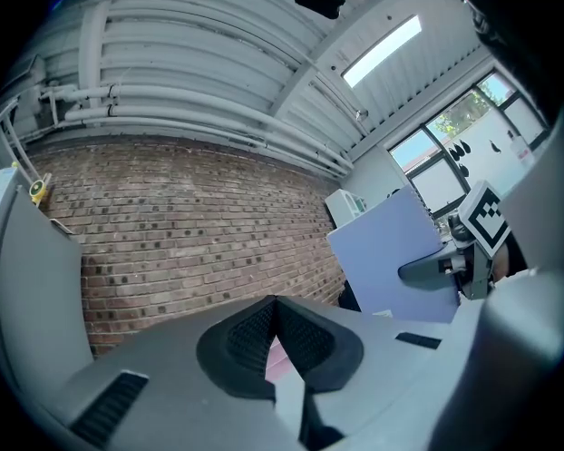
Relative to the camera, is the notebook seen at x=399, y=253 farther off than the spot at pixel x=348, y=151?
=> nope
From the notebook seen at x=399, y=253, how far is the spot at pixel x=187, y=171 in cm?
=> ~127.3 cm
With the spot at pixel x=319, y=322 as zero, what's the depth of the spot at pixel x=218, y=226 in cm?
=> ~82.3 cm
Give me the depth of the spot at pixel x=187, y=171. Answer in cm.
=> ~90.7 cm
What's the straight distance from the spot at pixel x=348, y=151 over to the spot at pixel x=368, y=168 in cm?
=> ~57.3 cm
Depth to the spot at pixel x=368, y=168, please. Answer in cm.
=> ~237.8 cm
